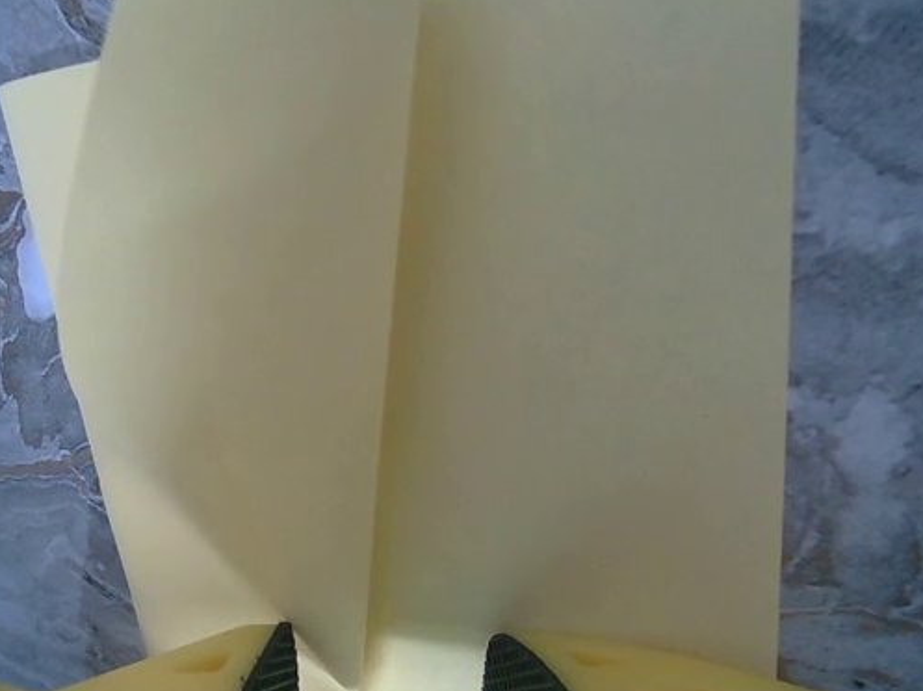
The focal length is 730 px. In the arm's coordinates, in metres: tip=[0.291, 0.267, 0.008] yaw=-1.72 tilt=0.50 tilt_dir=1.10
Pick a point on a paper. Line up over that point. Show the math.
Paper: at (576, 335)
Going straight down, the gripper lands at: (420, 637)
Error right in the picture: about 0.019 m
Error up in the picture: about 0.043 m
Picture right, in the arm's axes = (cos(yaw), sin(yaw)) = (cos(-1.72), sin(-1.72)) = (-0.149, -0.989)
Picture up, in the arm's axes = (-sin(yaw), cos(yaw)) = (0.989, -0.149)
Move = error right * picture right + error up * picture up = 0.019 * (-0.149, -0.989) + 0.043 * (0.989, -0.149) = (0.040, -0.025) m
Goal = tip + move = (0.291, 0.267) + (0.040, -0.025) = (0.331, 0.242) m
Length of the move = sqrt(0.040^2 + (-0.025)^2) = 0.047 m
Lined up already (within 0.02 m)? 0.047 >= 0.02, so no
